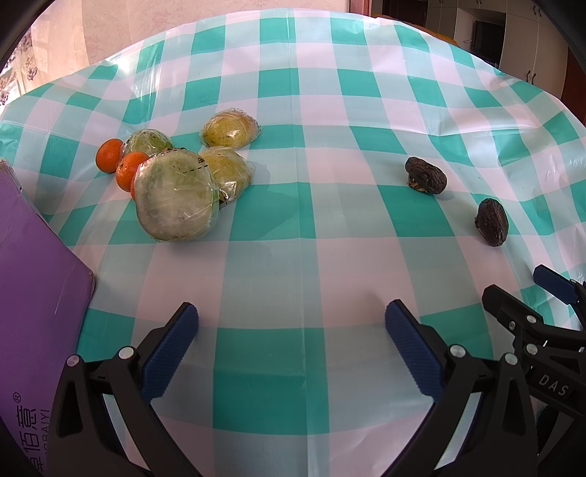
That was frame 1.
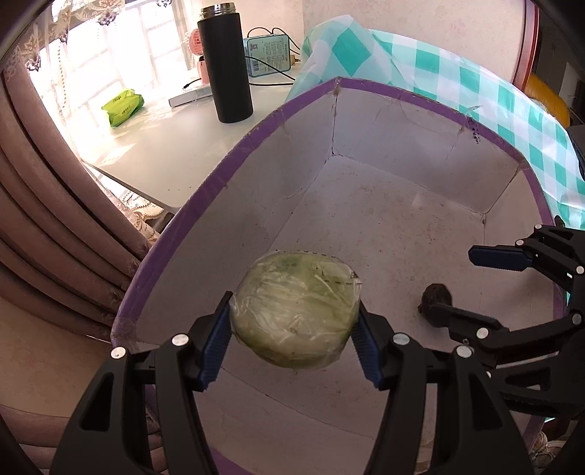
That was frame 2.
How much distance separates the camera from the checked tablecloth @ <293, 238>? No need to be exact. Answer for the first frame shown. 6 in
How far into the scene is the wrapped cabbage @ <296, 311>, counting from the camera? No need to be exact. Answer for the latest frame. 4 in
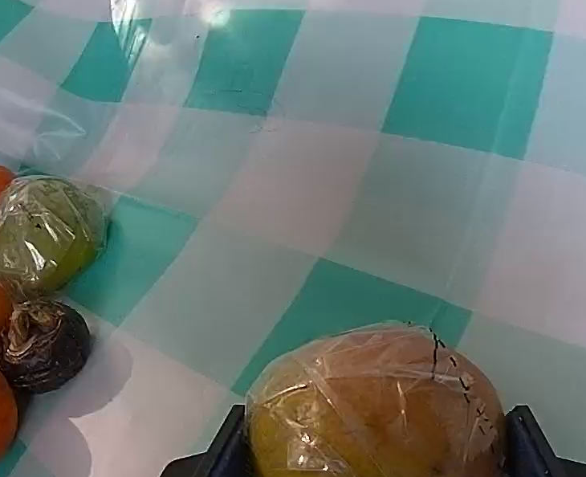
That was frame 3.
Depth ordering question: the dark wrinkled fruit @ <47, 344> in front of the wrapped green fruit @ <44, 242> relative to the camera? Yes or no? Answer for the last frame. Yes
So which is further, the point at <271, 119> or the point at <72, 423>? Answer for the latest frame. The point at <271, 119>
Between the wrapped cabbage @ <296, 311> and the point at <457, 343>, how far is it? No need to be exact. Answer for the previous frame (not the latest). 8 in
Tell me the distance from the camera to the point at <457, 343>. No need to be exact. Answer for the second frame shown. 6 in
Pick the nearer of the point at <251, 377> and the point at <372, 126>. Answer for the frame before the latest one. The point at <251, 377>
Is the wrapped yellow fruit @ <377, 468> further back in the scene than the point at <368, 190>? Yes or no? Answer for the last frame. No
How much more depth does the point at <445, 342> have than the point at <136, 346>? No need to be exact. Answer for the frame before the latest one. 3 in
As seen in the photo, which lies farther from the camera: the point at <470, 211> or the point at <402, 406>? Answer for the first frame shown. The point at <470, 211>
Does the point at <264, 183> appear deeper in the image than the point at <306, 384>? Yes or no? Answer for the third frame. Yes
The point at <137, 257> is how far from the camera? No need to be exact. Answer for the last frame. 8 in
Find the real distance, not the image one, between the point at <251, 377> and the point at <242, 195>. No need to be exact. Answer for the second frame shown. 6 in
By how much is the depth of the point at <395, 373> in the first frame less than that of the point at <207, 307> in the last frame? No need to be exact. 3 in
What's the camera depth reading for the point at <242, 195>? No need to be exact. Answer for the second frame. 6 in
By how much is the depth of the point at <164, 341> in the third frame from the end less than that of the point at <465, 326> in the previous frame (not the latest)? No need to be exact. 1 in
